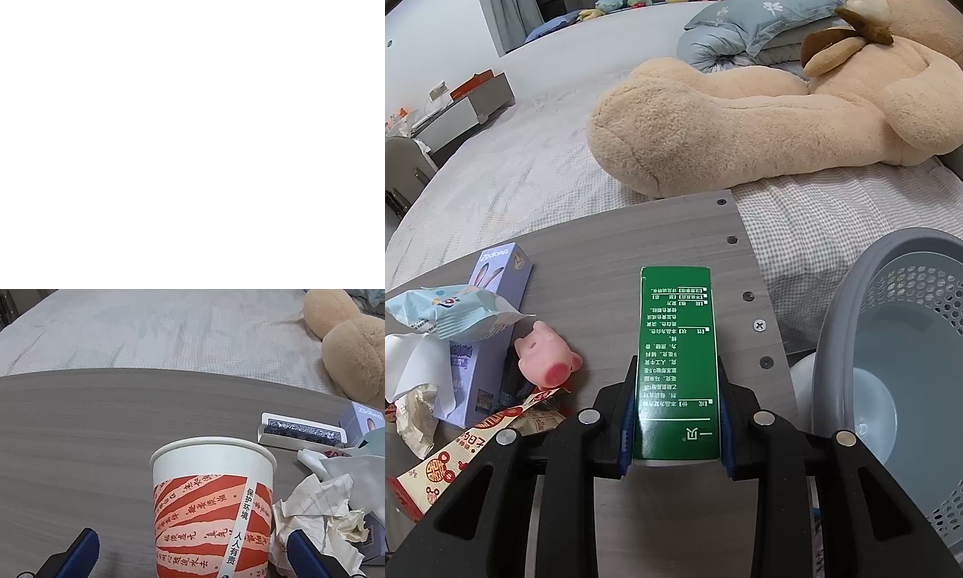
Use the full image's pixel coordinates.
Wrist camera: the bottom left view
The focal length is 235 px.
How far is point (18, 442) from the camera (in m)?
0.186
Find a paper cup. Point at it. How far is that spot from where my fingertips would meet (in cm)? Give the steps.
Where the fingertips would meet: pixel (193, 526), depth ≈ 13.1 cm
Paper cup: pixel (212, 526), depth ≈ 9.4 cm
Forward = object depth - fingertip depth = 9.4 - 13.1 = -3.7 cm
Right of the fingertips ≈ 0.8 cm
Down from the fingertips ≈ -0.9 cm
Total distance = √(forward² + right² + down²) = √((-3.7)² + 0.8² + (-0.9)²) = 3.9 cm
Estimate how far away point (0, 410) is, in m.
0.209
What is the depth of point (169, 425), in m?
0.200
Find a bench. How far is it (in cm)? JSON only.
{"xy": [41, 446], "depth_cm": 18.4}
